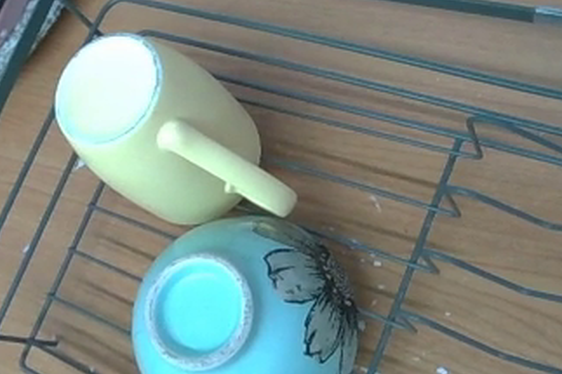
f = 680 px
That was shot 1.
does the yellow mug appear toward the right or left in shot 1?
left
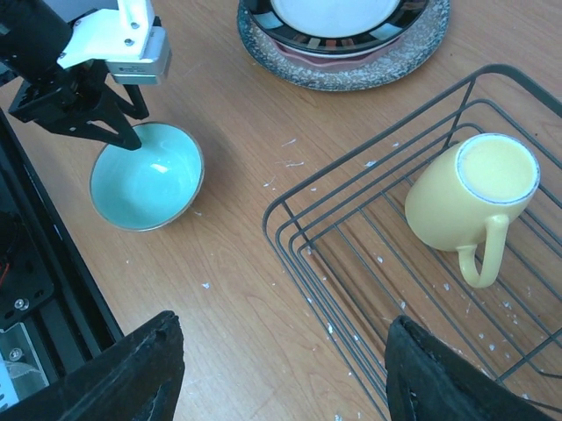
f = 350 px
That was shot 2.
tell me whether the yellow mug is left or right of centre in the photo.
right
